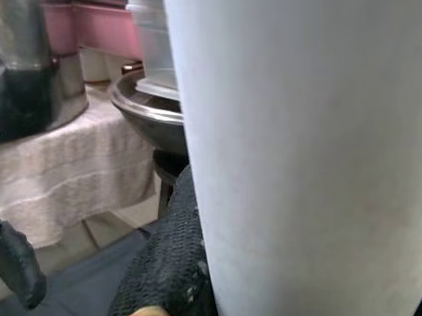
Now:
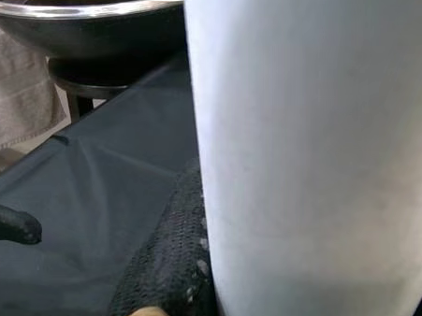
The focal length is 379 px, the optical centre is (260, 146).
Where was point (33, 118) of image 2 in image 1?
[128, 191]
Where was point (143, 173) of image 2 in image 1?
hidden
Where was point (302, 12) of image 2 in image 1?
out of view
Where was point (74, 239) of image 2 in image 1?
out of view
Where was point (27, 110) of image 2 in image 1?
[125, 184]
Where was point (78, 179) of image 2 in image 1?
hidden
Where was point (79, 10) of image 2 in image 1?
hidden
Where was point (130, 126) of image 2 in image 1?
hidden
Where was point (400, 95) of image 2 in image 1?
out of view
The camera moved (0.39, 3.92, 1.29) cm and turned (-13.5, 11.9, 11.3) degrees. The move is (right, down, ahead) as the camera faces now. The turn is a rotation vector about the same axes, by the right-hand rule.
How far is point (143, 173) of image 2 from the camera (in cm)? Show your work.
In image 1: hidden, so can't triangulate
Estimated depth ≈ 33.9 cm
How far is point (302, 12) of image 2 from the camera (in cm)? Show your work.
In image 1: out of view, so can't triangulate
Estimated depth ≈ 4.0 cm
